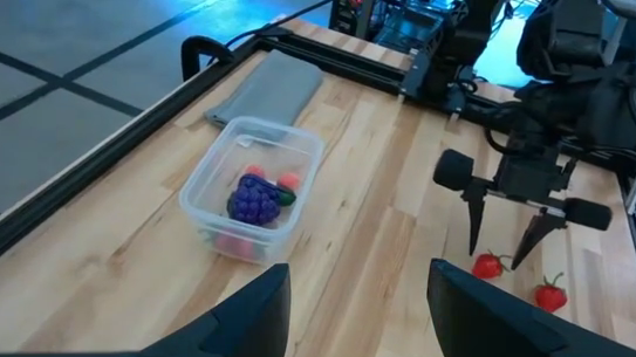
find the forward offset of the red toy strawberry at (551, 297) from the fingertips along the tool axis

0.290 metres

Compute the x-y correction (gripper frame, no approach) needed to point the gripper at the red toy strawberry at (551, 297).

Right 0.261 metres and down 0.193 metres

